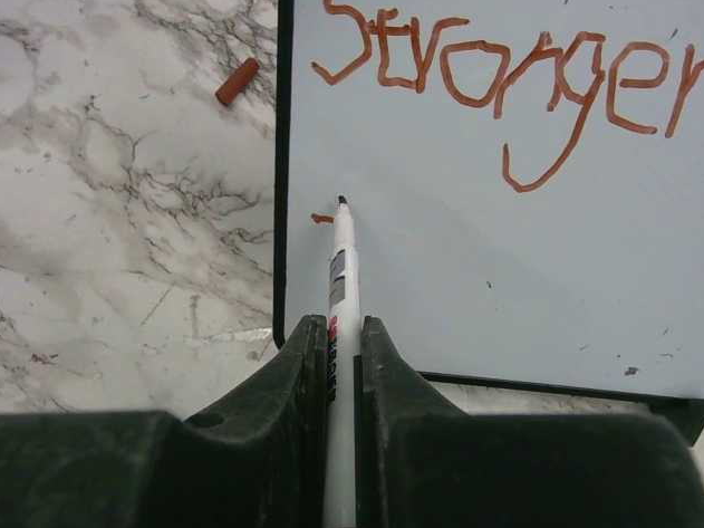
The spot at pixel (616, 138) is at a depth of 0.185 m.
The spot at pixel (327, 242) is at a depth of 0.216 m.
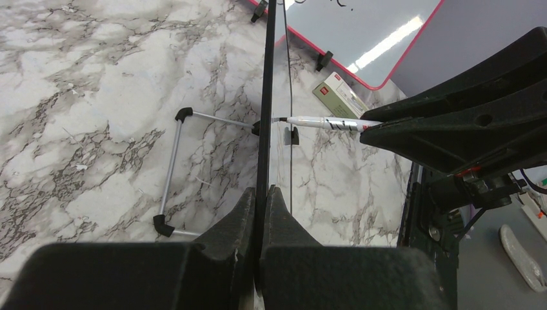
The spot at pixel (501, 265) is at a depth of 0.597 m.
The spot at pixel (54, 50) is at a depth of 0.297 m.
